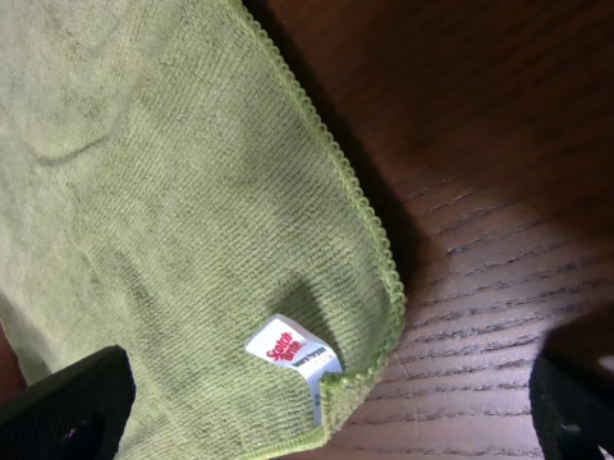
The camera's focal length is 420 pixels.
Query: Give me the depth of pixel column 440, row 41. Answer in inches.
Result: roughly 3.4 inches
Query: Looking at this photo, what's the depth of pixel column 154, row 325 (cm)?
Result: roughly 18.3 centimeters
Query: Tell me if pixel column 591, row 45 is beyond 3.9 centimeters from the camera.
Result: yep
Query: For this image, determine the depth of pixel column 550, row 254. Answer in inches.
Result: roughly 3.3 inches
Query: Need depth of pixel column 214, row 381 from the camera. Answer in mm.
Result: roughly 165 millimeters
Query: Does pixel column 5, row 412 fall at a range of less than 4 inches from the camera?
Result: yep
